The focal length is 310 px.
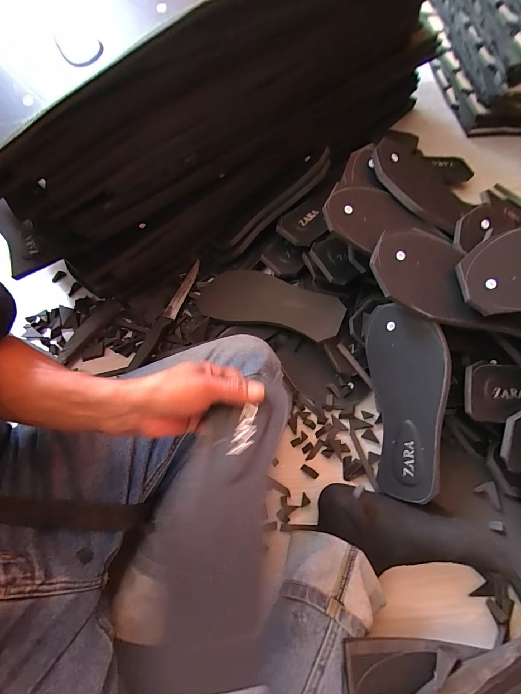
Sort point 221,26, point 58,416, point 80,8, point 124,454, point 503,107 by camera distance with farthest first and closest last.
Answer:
point 503,107 > point 80,8 > point 221,26 > point 124,454 > point 58,416

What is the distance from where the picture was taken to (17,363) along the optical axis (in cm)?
29.9

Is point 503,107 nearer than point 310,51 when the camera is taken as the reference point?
No

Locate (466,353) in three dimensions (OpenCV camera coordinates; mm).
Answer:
(284, 11, 429)

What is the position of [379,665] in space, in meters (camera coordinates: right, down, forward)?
(0.123, 0.331, 0.304)

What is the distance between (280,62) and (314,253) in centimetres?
29.4

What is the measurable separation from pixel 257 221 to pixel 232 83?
0.189 meters

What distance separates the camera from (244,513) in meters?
0.428

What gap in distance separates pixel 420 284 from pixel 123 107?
417 mm

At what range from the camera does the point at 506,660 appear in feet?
0.990

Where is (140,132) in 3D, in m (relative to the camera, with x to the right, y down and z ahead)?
(-0.158, -0.281, 0.432)

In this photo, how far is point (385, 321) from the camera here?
1.400ft

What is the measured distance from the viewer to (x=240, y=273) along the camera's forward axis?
1.869 feet

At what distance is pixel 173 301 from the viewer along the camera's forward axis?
22.31 inches

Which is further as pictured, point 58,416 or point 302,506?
point 302,506

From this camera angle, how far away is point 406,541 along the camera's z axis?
0.353 meters

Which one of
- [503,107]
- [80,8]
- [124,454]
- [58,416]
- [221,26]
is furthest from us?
[503,107]

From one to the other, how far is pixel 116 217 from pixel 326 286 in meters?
0.355

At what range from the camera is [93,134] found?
0.406m

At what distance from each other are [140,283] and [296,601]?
53.8 centimetres

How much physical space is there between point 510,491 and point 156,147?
26.59 inches

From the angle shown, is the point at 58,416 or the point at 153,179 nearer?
the point at 58,416

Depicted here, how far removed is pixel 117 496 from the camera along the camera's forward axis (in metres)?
0.339
